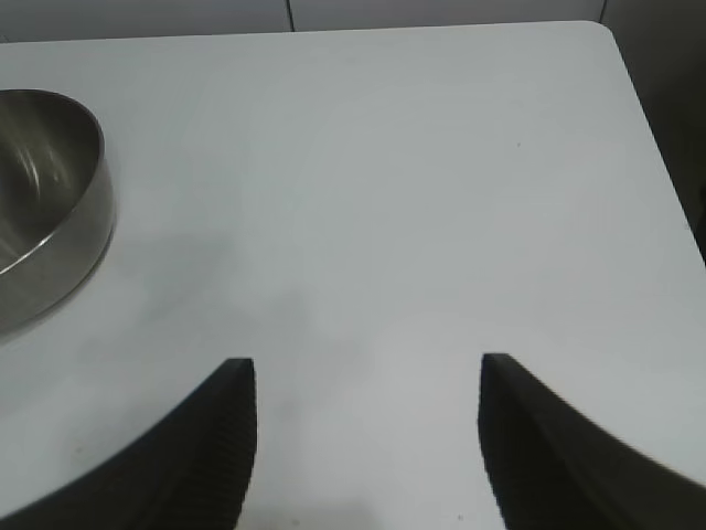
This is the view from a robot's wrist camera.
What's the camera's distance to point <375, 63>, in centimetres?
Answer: 57.1cm
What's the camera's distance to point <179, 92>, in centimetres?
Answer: 54.5cm
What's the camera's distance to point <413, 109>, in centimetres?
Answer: 51.9cm
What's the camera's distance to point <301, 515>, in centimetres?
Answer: 29.3cm
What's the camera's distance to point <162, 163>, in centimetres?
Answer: 47.6cm
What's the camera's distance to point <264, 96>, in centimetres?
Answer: 53.8cm
